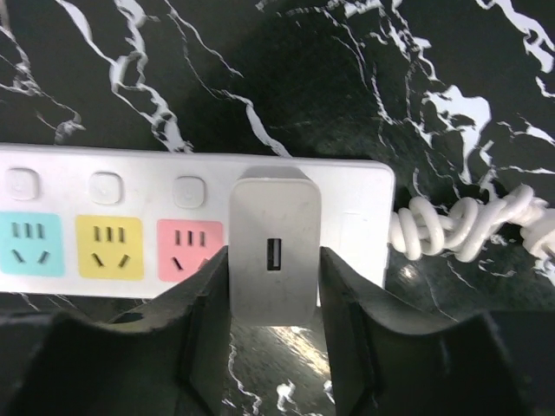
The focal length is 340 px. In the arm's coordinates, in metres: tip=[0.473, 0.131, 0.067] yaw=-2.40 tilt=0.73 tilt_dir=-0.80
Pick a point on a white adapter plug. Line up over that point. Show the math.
White adapter plug: at (274, 201)
Spot straight below the gripper: (276, 255)
Error right in the picture ~ 0.000 m
Error up in the picture ~ 0.027 m
Picture right, in the arm's axes = (cos(yaw), sin(yaw)) = (cos(-2.40), sin(-2.40)) = (-0.737, -0.675)
Picture up, in the arm's axes = (-sin(yaw), cos(yaw)) = (0.675, -0.737)
Move = error right * picture right + error up * picture up = 0.000 * (-0.737, -0.675) + 0.027 * (0.675, -0.737) = (0.018, -0.020) m
New position = tip + move = (0.473, 0.131) + (0.018, -0.020) = (0.491, 0.111) m
Length of the move = sqrt(0.018**2 + (-0.020)**2) = 0.027 m
Lined up before the move (within 0.02 m)? 0.027 >= 0.02, so no
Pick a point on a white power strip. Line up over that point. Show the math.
White power strip: at (99, 223)
Spot straight below the gripper: (276, 255)
Error right in the picture ~ -0.095 m
Error up in the picture ~ 0.011 m
Picture right, in the arm's axes = (cos(yaw), sin(yaw)) = (cos(-2.40), sin(-2.40)) = (-0.737, -0.675)
Picture up, in the arm's axes = (-sin(yaw), cos(yaw)) = (0.675, -0.737)
Move = error right * picture right + error up * picture up = -0.095 * (-0.737, -0.675) + 0.011 * (0.675, -0.737) = (0.077, 0.056) m
New position = tip + move = (0.473, 0.131) + (0.077, 0.056) = (0.550, 0.187) m
Length of the move = sqrt(0.077**2 + 0.056**2) = 0.095 m
Lined up before the move (within 0.02 m)? 0.095 >= 0.02, so no
